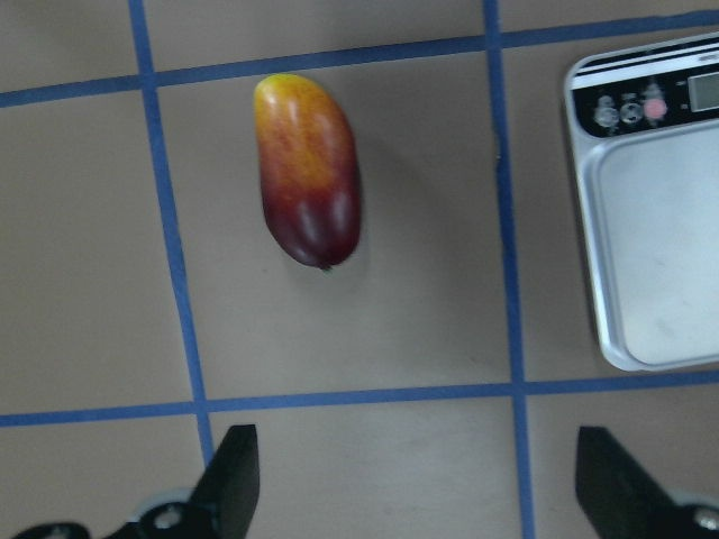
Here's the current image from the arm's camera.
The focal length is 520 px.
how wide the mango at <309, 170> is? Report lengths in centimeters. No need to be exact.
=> about 6 cm
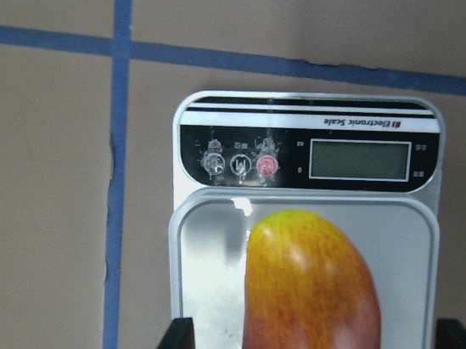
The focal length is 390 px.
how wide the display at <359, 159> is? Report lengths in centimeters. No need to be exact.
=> about 2 cm
